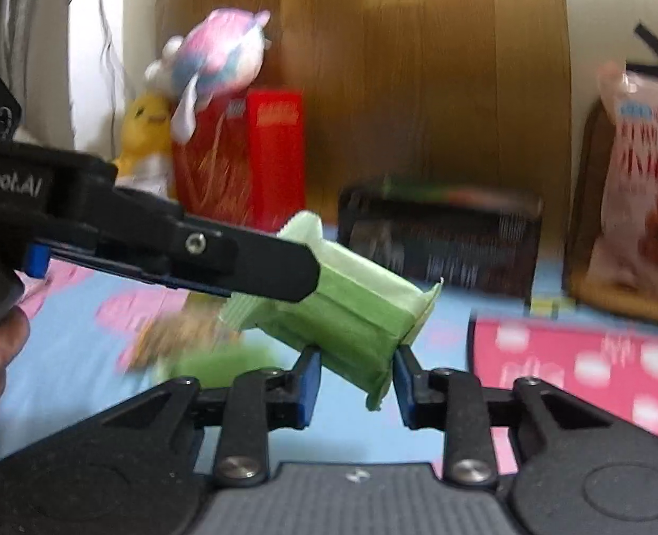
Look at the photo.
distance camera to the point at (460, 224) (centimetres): 35
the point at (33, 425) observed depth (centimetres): 20
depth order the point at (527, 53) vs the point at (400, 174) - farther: point at (400, 174)
